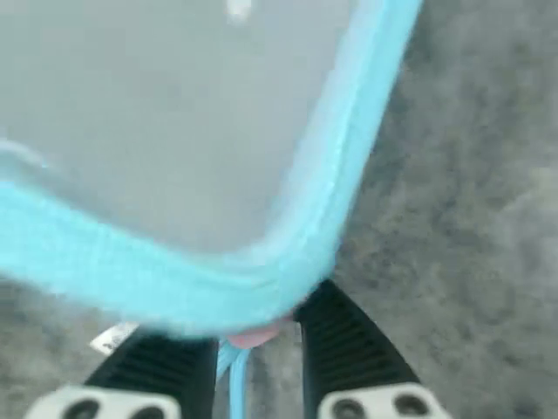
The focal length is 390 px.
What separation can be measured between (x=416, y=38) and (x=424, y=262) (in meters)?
0.09

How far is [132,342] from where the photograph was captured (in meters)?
0.09

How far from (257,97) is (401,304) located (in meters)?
0.10

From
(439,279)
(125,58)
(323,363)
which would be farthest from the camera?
(439,279)

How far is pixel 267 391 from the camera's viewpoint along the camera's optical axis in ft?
0.51

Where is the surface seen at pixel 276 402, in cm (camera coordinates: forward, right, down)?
(15.5, -0.4, 7.6)

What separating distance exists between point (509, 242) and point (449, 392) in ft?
0.22

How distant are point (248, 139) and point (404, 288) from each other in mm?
85

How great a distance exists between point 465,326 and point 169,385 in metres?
0.12

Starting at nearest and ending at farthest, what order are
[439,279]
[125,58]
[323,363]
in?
[323,363] → [125,58] → [439,279]

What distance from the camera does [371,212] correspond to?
152 mm

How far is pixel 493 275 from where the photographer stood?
0.524ft

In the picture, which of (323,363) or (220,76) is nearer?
(323,363)

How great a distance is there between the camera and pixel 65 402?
74mm

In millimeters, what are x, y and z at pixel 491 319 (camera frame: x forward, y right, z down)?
(161, 83, 45)

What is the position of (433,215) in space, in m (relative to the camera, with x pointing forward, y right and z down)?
(0.155, 0.058, 0.002)

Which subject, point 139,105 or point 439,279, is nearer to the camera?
point 139,105

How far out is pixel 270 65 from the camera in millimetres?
142

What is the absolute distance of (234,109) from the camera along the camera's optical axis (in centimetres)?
14.1

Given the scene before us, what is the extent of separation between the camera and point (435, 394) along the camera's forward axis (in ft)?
0.53

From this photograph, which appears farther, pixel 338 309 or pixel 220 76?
pixel 220 76

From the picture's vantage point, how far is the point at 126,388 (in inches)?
3.05
